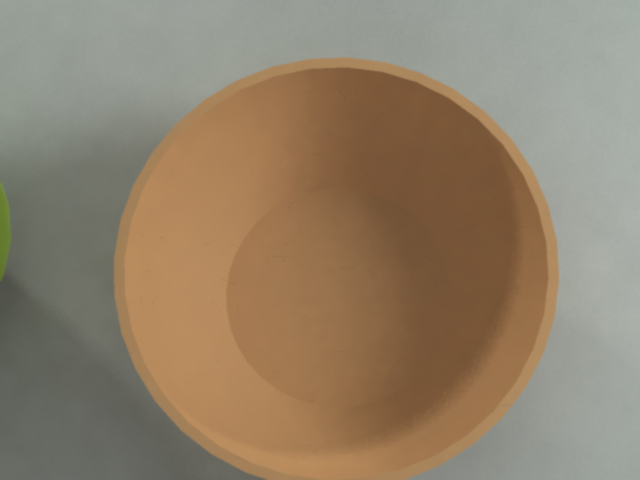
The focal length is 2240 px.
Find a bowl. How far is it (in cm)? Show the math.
Pixel: (336, 272)
Opposite edges: (114, 268), (558, 268)
Apparent size = 558 - 114 = 444 px
True size: about 12.4 cm
Depth = focal length * true size / apparent size = 2240 * 12.4 / 444 = 62.6 cm
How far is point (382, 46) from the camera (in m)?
0.680
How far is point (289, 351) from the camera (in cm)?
65.3
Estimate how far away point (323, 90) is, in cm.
64.7
